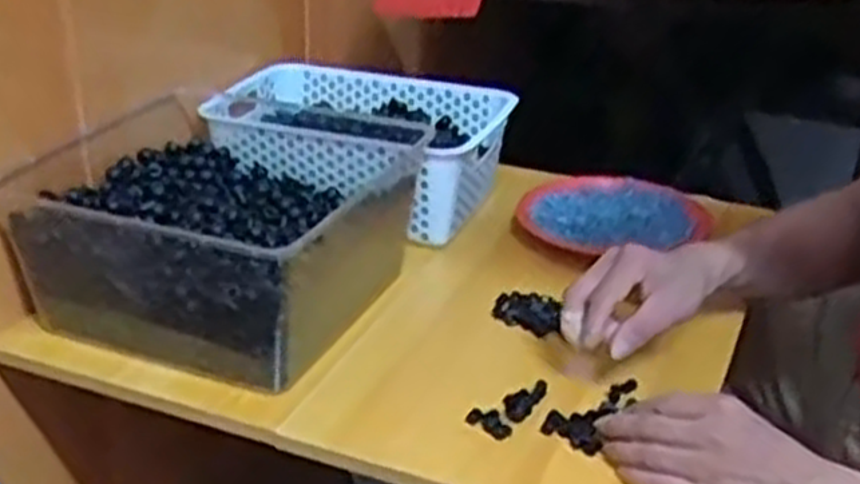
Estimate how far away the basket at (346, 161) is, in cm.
112.5
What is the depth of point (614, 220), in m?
1.073
